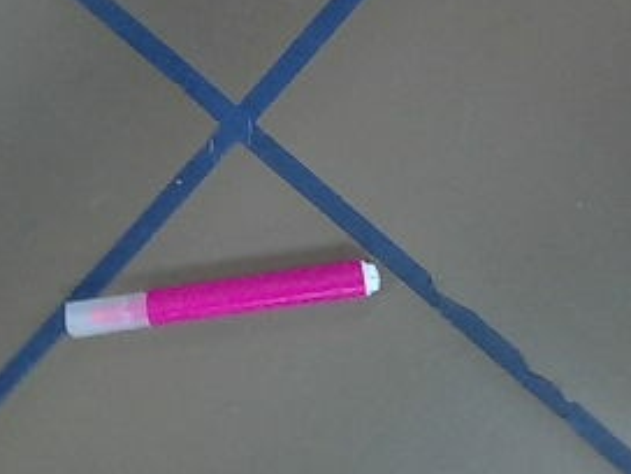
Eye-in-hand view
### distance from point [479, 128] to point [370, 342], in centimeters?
10.2 cm

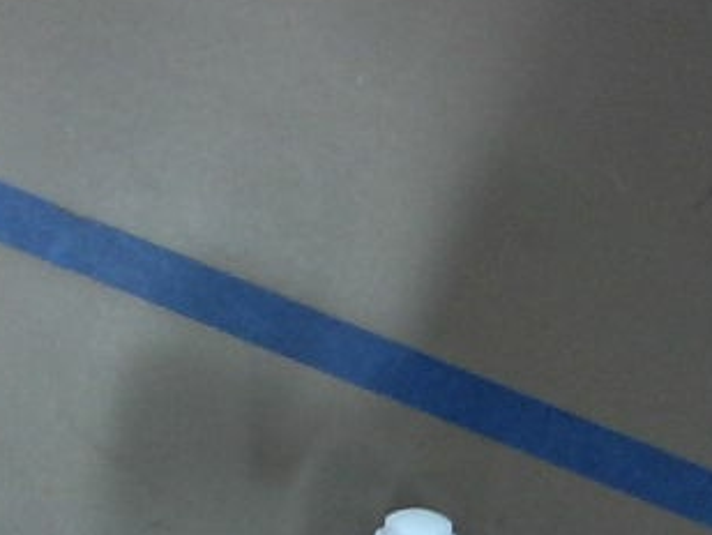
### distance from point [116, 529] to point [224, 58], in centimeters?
8.6 cm

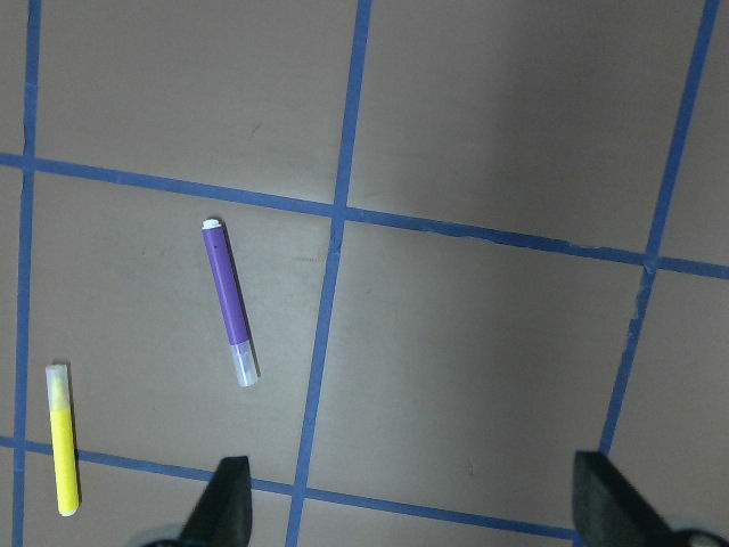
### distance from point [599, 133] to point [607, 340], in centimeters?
15.9 cm

